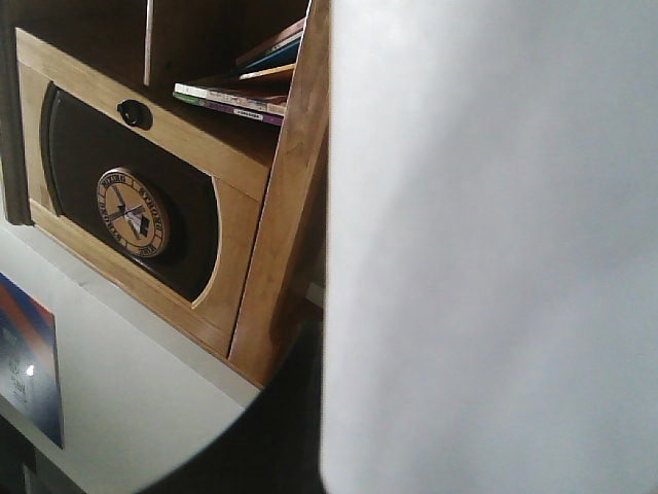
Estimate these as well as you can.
[request] Say the depth of the blank white sheet seen at x=494, y=247. Roughly is fine.
[reply] About 7cm.
[request] Could you check if pixel x=376, y=167 is closer to the camera than 3.5cm? (yes/no)
[reply] No.
[request] What's the camera depth reading for pixel x=516, y=34? Roughly is fine.
[reply] About 6cm.
[request] Would you say pixel x=649, y=321 lies more than 5cm from where the camera is? (yes/no)
[reply] Yes.
[request] Is pixel x=222, y=452 at less than 10cm from the camera? (yes/no)
[reply] Yes.
[request] What depth would a depth sensor at the camera report for pixel x=409, y=240? Roughly is fine.
[reply] About 7cm.
[request] Along the viewing direction, how far away is pixel x=105, y=106? Roughly is fine.
[reply] About 79cm.
[request] Roughly how far is pixel x=649, y=321 from pixel x=409, y=240 in the actual scene? Roughly is fine.
[reply] About 3cm.
